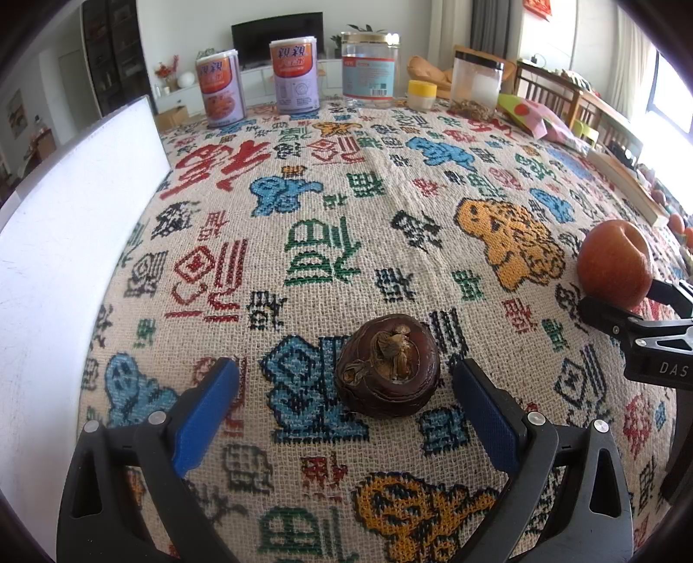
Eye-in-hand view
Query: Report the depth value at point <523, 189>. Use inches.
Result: 8.2 inches
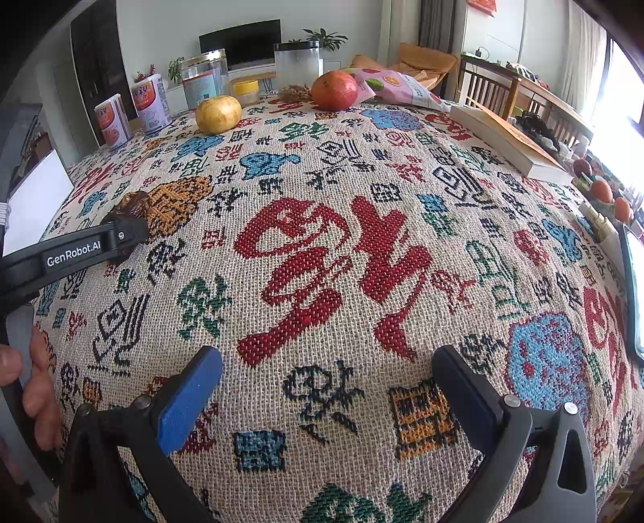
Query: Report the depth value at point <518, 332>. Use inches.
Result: 4.4 inches
